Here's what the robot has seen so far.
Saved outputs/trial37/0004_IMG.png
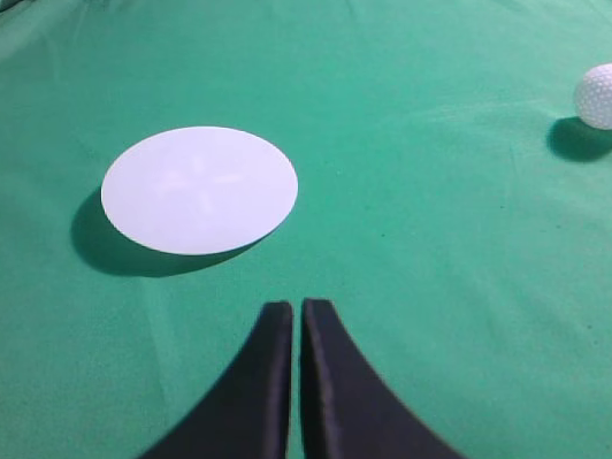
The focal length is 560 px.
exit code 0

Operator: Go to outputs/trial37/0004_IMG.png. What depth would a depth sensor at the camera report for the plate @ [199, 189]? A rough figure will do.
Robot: 341 mm
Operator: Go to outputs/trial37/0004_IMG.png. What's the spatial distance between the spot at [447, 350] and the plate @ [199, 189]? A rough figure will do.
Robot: 171 mm
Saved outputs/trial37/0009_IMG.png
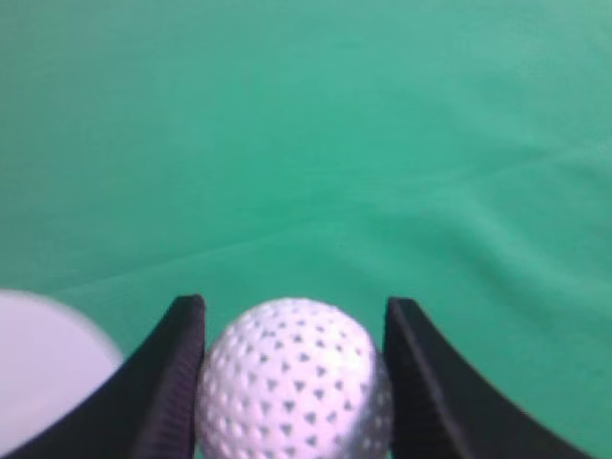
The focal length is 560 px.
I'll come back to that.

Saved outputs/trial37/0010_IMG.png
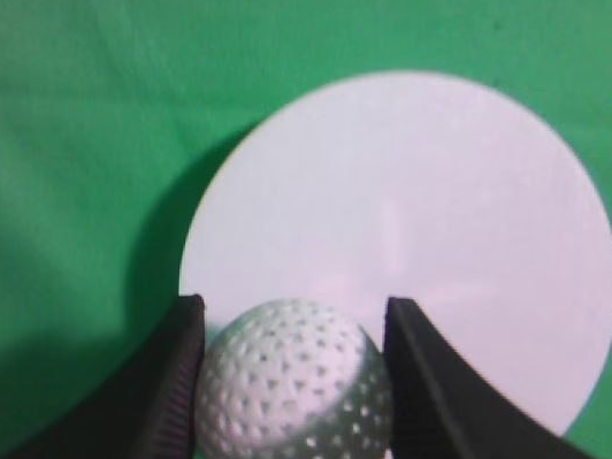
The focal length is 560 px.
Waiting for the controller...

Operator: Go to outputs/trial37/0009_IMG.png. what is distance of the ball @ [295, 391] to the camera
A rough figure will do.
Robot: 97 mm
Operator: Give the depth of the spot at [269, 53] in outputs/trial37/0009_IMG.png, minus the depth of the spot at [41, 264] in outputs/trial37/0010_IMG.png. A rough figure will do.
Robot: 56 mm
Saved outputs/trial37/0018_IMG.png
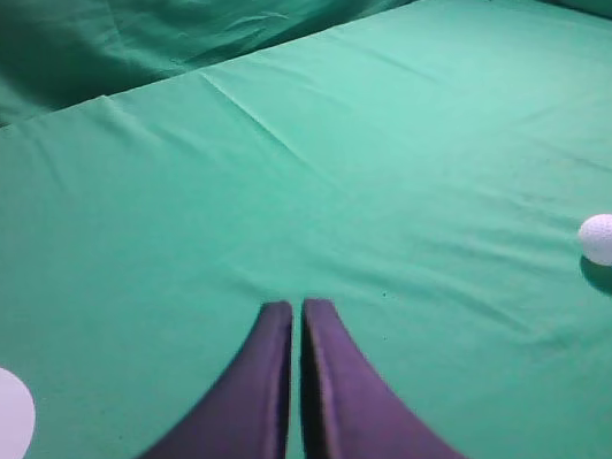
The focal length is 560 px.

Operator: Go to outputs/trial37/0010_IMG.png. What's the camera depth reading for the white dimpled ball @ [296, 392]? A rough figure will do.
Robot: 96 mm
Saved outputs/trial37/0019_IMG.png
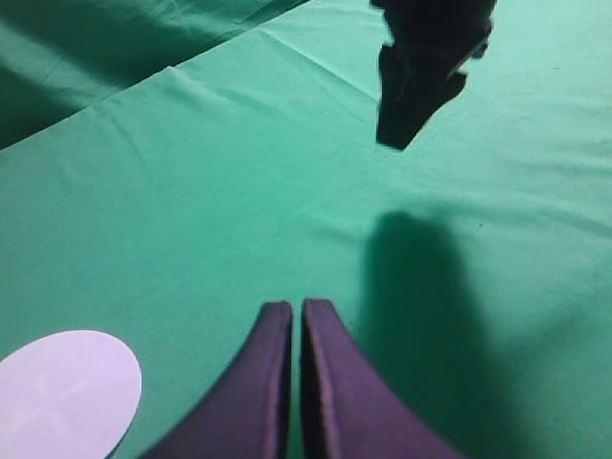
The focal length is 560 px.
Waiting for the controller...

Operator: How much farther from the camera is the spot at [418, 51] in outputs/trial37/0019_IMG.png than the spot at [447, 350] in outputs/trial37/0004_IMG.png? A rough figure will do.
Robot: 65 mm
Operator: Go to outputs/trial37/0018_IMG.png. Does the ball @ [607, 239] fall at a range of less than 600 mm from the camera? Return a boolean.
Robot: True
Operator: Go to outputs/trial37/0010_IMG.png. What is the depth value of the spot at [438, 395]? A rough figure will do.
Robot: 84 mm
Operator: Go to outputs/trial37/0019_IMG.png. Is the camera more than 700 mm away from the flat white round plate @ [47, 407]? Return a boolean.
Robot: False
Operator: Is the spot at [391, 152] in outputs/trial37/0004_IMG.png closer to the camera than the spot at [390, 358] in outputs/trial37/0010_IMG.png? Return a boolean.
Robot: False
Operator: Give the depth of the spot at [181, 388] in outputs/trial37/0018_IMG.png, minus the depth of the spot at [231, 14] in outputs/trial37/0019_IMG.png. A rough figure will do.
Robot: -359 mm
